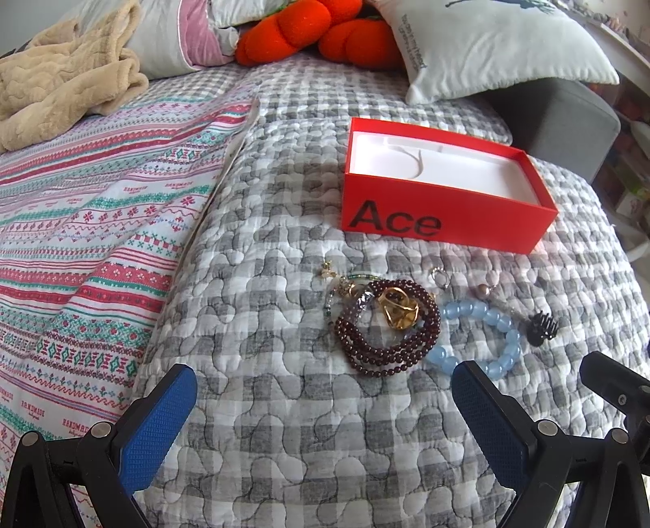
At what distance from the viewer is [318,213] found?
25.5 centimetres

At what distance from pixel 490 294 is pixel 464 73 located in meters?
0.373

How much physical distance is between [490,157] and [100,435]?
1.098 feet

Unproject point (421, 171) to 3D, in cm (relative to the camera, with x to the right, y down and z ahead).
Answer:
(8.3, -8.9, 24.2)

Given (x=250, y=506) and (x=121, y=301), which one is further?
(x=121, y=301)

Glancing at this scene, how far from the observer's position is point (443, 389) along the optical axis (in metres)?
0.168

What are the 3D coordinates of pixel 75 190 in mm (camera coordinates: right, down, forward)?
(-435, -145, 371)

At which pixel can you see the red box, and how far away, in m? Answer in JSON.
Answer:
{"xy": [439, 221], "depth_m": 0.222}

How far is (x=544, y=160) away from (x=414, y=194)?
0.378 metres

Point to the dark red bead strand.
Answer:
[388,329]

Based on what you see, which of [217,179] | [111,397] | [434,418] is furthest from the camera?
[217,179]

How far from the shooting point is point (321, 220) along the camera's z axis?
0.820 feet

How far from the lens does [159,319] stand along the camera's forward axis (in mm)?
228

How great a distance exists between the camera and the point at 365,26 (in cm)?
49.0

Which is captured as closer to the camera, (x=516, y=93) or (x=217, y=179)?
(x=217, y=179)

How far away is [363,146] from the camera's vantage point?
254 millimetres

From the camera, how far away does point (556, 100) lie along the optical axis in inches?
11.66

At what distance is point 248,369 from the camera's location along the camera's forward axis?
173 mm

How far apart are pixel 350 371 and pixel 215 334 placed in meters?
0.092
